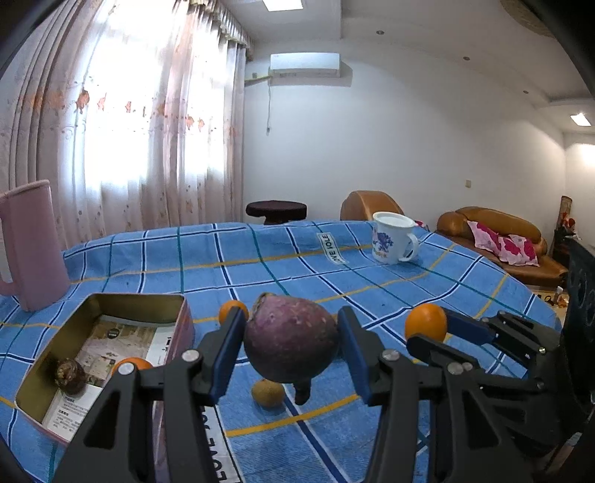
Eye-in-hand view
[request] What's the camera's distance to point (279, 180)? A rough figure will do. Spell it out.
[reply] Two hundred fifty-two centimetres.
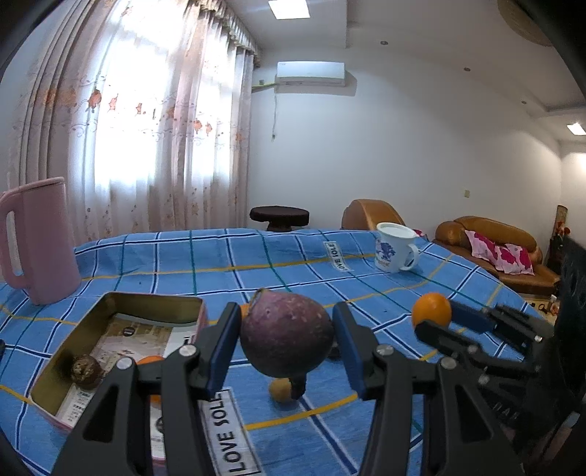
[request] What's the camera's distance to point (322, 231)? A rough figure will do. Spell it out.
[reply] Fifty-five centimetres.
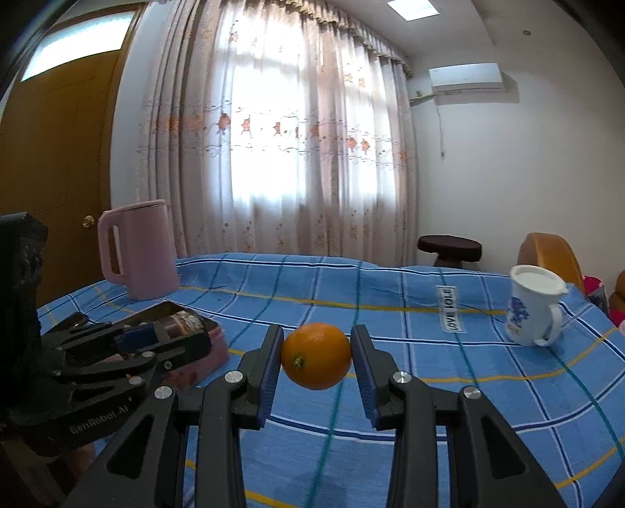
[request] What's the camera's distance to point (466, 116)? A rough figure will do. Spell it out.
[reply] One hundred sixty-eight centimetres.
